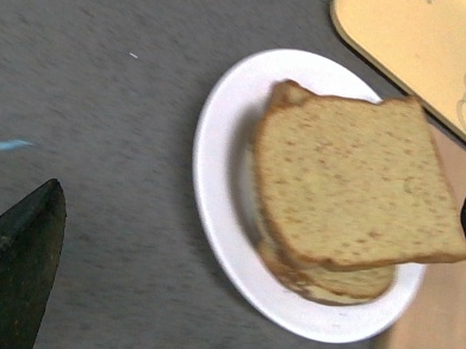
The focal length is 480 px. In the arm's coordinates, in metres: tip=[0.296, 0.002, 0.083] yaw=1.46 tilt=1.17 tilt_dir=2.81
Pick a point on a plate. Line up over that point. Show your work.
Plate: pixel (234, 106)
Going straight down, the gripper lands at: (55, 331)
Offset right in the picture ≈ 0.080 m
Offset up in the picture ≈ 0.141 m
Picture right, in the arm's axes = (cos(yaw), sin(yaw)) = (cos(1.46), sin(1.46)) = (0.111, 0.994)
Picture up, in the arm's axes = (-sin(yaw), cos(yaw)) = (-0.994, 0.111)
Move = offset right · picture right + offset up · picture up = 0.080 · (0.111, 0.994) + 0.141 · (-0.994, 0.111) = (-0.131, 0.095) m
Goal = tip + move = (0.296, 0.002) + (-0.131, 0.095) = (0.165, 0.097) m
Distance to move = √((-0.131)² + 0.095²) = 0.162 m
Lined up before the move (within 0.02 m)? 0.162 ≥ 0.02, so no
